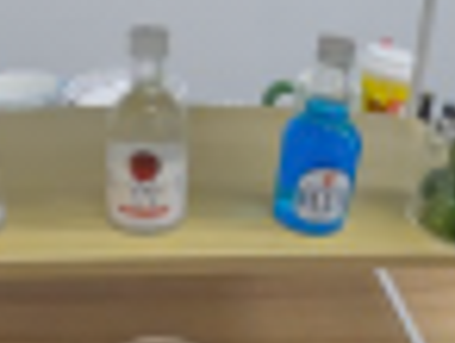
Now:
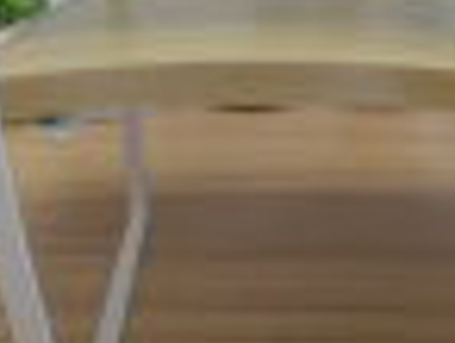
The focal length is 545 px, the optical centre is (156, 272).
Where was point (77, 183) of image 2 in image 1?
out of view
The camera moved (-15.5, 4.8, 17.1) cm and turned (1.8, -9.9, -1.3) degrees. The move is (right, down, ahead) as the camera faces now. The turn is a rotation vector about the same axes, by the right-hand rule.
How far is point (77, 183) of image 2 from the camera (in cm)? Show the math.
Match in image 1: out of view, so can't triangulate
Depth ≈ 41.6 cm
